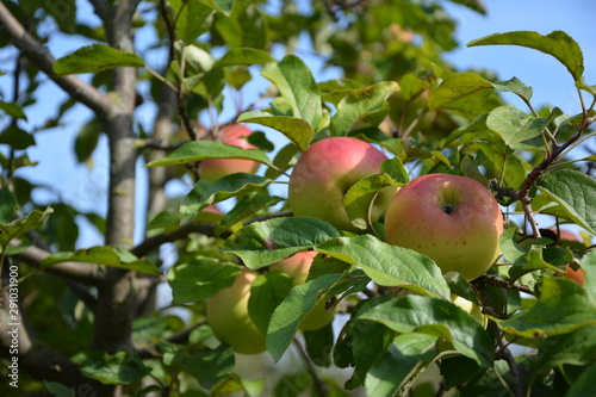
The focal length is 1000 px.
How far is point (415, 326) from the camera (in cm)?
57.6
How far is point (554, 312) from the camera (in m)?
0.565
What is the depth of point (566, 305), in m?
0.563
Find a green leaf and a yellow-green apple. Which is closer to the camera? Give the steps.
Green leaf: at (435, 323), depth ~ 56.7 cm
Yellow-green apple: at (447, 222), depth ~ 65.4 cm
Compare the depths: 56.7 < 65.4
Answer: green leaf
